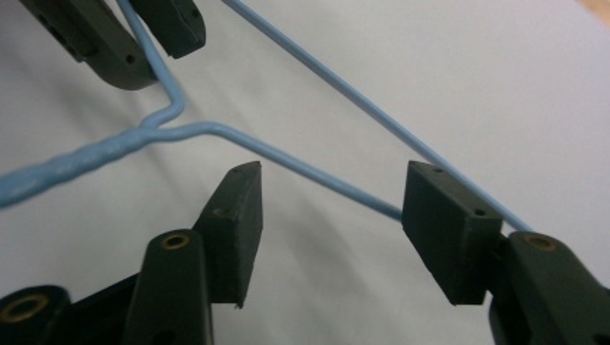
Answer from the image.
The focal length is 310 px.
<question>In this picture, how far from the camera is the spot at (x=387, y=196)? Give it in centimetres. Format: JSON</question>
<answer>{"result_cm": 15.6}</answer>
<question>Depth comparison between the spot at (x=333, y=76) and the spot at (x=25, y=217): which is farther? Format: JSON</question>
<answer>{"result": "spot at (x=333, y=76)"}</answer>
<question>For this image, determine the depth of the spot at (x=110, y=269). Give it in centimetres. Format: JSON</question>
<answer>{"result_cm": 11.9}</answer>
<question>Which one is farther, camera-wise: the spot at (x=265, y=296) or the spot at (x=196, y=58)? Format: JSON</question>
<answer>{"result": "spot at (x=196, y=58)"}</answer>
<question>At what distance from the camera does the spot at (x=318, y=209) appear? Give it in centimetres. Format: JSON</question>
<answer>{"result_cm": 14.6}</answer>
<question>What distance is there between the spot at (x=25, y=217) and the spot at (x=265, y=296)? Give it in centimetres. Format: JSON</question>
<answer>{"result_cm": 9.8}</answer>
